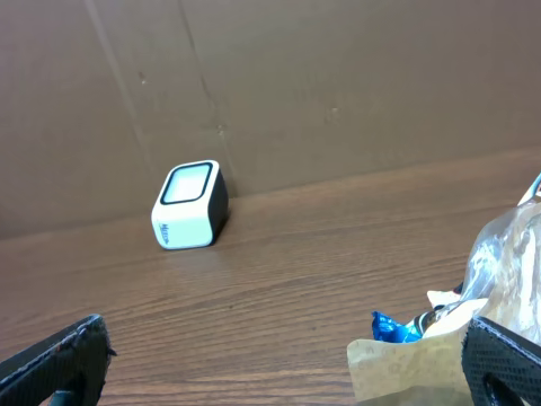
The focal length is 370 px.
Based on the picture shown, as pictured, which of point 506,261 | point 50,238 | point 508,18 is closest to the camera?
point 506,261

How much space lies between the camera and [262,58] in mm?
555

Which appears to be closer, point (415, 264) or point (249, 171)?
point (415, 264)

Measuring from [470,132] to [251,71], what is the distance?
35.5 centimetres

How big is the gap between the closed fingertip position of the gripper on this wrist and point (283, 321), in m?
0.281

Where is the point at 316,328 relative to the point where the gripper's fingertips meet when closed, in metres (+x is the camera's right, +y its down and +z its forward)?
(0.040, 0.085, 0.250)

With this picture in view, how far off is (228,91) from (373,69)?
0.228 meters

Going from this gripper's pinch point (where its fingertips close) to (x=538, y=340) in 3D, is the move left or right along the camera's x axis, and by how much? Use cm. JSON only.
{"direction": "right", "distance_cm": 13.5}

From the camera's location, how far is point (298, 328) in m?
0.351

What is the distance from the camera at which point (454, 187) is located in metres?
0.507

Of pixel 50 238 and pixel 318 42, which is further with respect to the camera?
pixel 50 238

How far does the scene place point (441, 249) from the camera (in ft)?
1.304

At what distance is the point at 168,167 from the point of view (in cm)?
66.3

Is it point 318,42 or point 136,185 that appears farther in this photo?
point 136,185

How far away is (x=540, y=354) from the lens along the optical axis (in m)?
0.069

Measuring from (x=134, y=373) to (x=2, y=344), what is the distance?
8.36 inches

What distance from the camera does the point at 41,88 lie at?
628 millimetres

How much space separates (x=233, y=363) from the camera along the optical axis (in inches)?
13.10

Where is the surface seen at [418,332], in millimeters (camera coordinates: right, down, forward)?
(107, 93, 259)

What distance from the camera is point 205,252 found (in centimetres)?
52.3

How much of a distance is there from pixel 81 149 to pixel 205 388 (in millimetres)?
522

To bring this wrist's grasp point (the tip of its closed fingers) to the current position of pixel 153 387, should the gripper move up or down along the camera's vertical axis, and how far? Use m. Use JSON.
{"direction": "down", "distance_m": 0.131}

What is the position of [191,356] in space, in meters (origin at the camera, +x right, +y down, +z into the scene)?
(-0.076, 0.147, 0.353)

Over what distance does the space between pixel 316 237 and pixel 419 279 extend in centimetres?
15.2

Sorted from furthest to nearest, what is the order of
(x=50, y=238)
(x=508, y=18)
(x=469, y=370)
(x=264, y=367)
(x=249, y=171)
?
1. (x=50, y=238)
2. (x=249, y=171)
3. (x=508, y=18)
4. (x=264, y=367)
5. (x=469, y=370)

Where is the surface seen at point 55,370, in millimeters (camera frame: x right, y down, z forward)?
(-43, 34, 75)

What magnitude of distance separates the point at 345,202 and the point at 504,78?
0.294m
